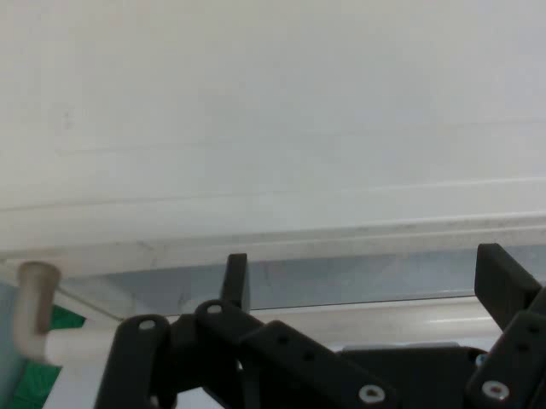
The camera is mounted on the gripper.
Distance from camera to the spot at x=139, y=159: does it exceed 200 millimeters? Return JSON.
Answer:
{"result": true}
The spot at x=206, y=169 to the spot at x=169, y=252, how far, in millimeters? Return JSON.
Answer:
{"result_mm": 50}
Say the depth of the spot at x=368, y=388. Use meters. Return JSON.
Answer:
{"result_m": 0.096}
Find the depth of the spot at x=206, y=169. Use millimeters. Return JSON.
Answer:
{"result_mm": 270}
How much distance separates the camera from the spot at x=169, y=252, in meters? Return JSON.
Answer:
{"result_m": 0.280}
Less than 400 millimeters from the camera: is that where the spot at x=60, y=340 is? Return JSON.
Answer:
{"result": true}
